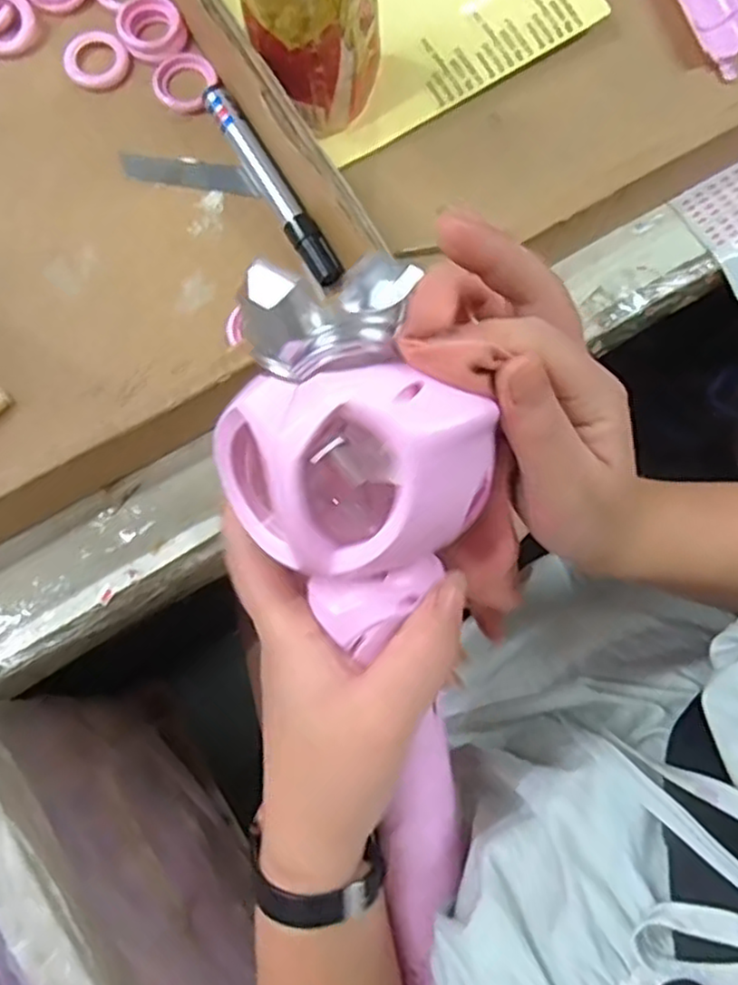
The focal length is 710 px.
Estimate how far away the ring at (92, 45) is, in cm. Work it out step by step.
Opposite edges: (62, 61), (131, 61)
True span parallel to the image plane ≈ 4.1 cm
Span in the image = 131 - 62 = 69 px
Depth = focal length · true span / span in the image = 710 · 4.1 / 69 = 42.2 cm
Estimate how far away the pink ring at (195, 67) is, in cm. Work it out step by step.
Opposite edges: (151, 83), (220, 83)
True span parallel to the image plane ≈ 4.1 cm
Span in the image = 220 - 151 = 69 px
Depth = focal length · true span / span in the image = 710 · 4.1 / 69 = 42.2 cm
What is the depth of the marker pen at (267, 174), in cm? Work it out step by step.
Opposite edges: (209, 88), (336, 285)
True span parallel to the image plane ≈ 13.2 cm
Span in the image = √((336 - 209)² + (285 - 88)²) = 234 px
Depth = focal length · true span / span in the image = 710 · 13.2 / 234 = 40.1 cm
